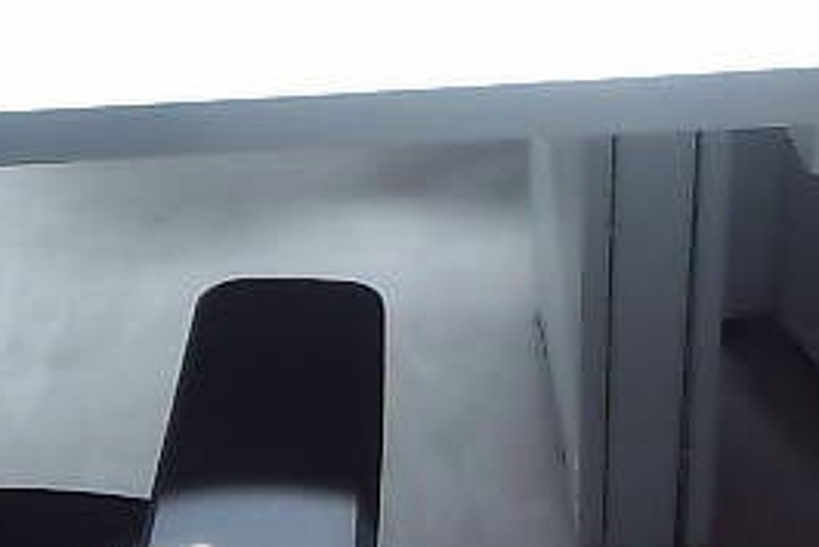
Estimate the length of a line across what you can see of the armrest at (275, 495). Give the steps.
True size ≈ 8.2 cm
Endpoints: (155, 488), (377, 501)
Apparent size = sqrt((377 - 155)^2 + (501 - 488)^2) = 222 px
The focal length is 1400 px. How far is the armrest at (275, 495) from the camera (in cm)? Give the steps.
Depth = focal length * true size / apparent size = 1400 * 8.2 / 222 = 51.7 cm
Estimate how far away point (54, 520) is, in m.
0.572
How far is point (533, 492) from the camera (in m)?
1.376
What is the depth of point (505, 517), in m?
1.351
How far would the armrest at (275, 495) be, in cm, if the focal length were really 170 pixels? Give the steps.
Depth = focal length * true size / apparent size = 170 * 8.2 / 222 = 6.3 cm
